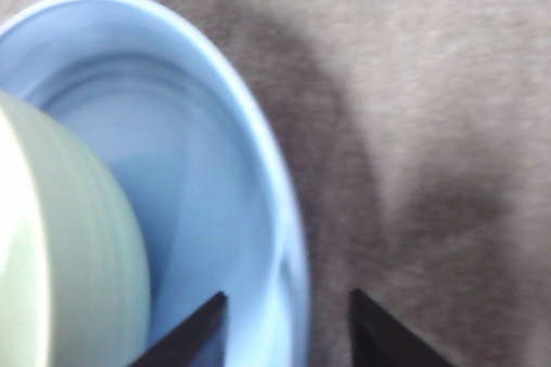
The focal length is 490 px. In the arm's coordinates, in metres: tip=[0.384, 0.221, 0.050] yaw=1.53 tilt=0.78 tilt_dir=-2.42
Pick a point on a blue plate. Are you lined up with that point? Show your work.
Blue plate: at (108, 62)
Spot straight below the gripper: (308, 305)
Error right in the picture ≈ -0.078 m
Error up in the picture ≈ 0.083 m
Picture right, in the arm's axes = (cos(yaw), sin(yaw)) = (cos(1.53), sin(1.53)) = (0.041, 0.999)
Picture up, in the arm's axes = (-sin(yaw), cos(yaw)) = (-0.999, 0.041)
Move = error right × picture right + error up × picture up = -0.078 × (0.041, 0.999) + 0.083 × (-0.999, 0.041) = (-0.086, -0.075) m
New position = tip + move = (0.384, 0.221) + (-0.086, -0.075) = (0.298, 0.146) m
Length of the move = √((-0.086)² + (-0.075)²) = 0.114 m
Lined up (within 0.02 m)? 0.114 ≥ 0.02, so no
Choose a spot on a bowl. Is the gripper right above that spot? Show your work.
Bowl: at (43, 286)
Spot straight below the gripper: (308, 305)
Error right in the picture ≈ -0.030 m
Error up in the picture ≈ 0.006 m
Picture right, in the arm's axes = (cos(yaw), sin(yaw)) = (cos(1.53), sin(1.53)) = (0.041, 0.999)
Picture up, in the arm's axes = (-sin(yaw), cos(yaw)) = (-0.999, 0.041)
Move = error right × picture right + error up × picture up = -0.030 × (0.041, 0.999) + 0.006 × (-0.999, 0.041) = (-0.007, -0.030) m
New position = tip + move = (0.384, 0.221) + (-0.007, -0.030) = (0.377, 0.191) m
Length of the move = √((-0.007)² + (-0.030)²) = 0.031 m
Lined up (within 0.02 m)? 0.031 ≥ 0.02, so no
